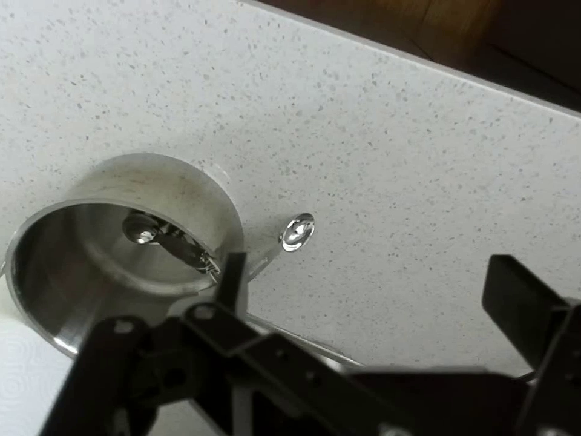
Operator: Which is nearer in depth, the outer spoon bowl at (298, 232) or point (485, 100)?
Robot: point (485, 100)
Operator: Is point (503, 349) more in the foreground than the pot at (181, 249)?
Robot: no
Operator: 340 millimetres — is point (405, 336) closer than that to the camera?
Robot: no
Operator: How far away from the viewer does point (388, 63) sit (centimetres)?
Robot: 33.6
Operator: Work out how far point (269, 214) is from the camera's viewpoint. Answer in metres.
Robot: 0.409
